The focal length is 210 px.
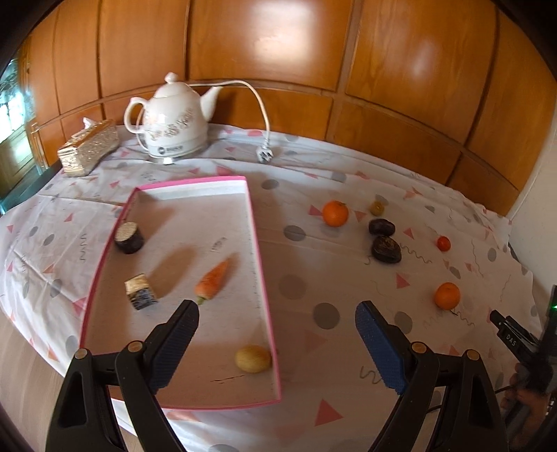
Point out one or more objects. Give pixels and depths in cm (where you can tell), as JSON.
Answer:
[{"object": "carrot", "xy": [213, 280], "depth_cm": 20.5}, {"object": "pink-rimmed tray", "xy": [251, 222], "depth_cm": 25.3}, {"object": "white kettle", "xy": [173, 121], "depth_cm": 33.9}, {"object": "small cube", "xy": [140, 297], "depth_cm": 16.9}, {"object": "small red fruit", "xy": [443, 243], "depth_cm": 30.9}, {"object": "gold tissue box", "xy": [88, 148]}]

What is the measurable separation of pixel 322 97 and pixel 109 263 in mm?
517

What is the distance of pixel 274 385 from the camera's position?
0.147m

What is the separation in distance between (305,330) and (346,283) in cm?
8.0

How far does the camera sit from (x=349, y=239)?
298 millimetres

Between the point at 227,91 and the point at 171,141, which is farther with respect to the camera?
the point at 227,91

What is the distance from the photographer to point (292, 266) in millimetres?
250

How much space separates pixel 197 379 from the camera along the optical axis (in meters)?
0.151

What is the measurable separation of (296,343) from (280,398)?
0.067 meters

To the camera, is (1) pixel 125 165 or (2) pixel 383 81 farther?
(1) pixel 125 165

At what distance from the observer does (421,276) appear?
26.9 centimetres

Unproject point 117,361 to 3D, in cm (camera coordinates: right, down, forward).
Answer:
(-5.9, 4.4, 5.3)

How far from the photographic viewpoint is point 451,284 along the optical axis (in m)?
0.224

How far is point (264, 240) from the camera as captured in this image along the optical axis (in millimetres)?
273

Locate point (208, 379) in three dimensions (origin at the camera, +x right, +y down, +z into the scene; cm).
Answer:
(-6.0, 12.1, 15.2)

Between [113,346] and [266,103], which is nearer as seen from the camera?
[113,346]

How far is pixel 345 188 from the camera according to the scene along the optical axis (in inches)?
15.11

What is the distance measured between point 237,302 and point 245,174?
24.2cm
